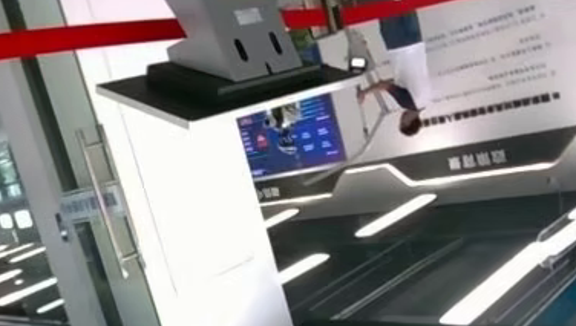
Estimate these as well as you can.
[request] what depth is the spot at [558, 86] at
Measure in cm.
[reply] 639.7 cm
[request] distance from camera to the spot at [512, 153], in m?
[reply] 6.473 m
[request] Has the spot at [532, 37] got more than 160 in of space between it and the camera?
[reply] yep
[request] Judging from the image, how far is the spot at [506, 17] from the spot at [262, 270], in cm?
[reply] 390.6 cm
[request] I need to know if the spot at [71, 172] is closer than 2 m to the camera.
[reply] nope
